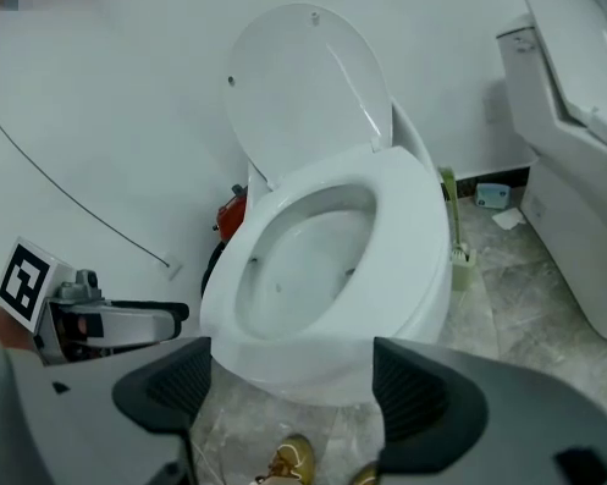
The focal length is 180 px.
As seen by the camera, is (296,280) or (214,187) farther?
(214,187)

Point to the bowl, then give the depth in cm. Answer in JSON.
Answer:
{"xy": [301, 262], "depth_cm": 42.1}

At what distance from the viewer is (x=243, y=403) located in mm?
471

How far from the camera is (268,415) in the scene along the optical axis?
1.373 feet

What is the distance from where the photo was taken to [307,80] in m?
0.322

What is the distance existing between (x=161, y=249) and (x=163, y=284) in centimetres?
14.0

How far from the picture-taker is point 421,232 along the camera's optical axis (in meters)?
0.170

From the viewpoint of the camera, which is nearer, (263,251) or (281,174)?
(263,251)

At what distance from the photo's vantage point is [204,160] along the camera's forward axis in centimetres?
84.8

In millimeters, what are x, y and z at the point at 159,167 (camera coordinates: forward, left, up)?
(633, 620, 336)

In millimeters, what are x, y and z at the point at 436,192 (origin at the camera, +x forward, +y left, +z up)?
(200, -164, 62)

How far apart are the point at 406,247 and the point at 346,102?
325 mm

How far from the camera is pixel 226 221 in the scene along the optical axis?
65.6cm

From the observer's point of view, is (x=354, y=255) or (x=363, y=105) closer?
(x=363, y=105)

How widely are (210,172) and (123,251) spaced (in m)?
0.587

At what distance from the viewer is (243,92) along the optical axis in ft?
1.218

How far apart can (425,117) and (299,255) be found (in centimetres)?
66.8

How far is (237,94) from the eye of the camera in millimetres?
377
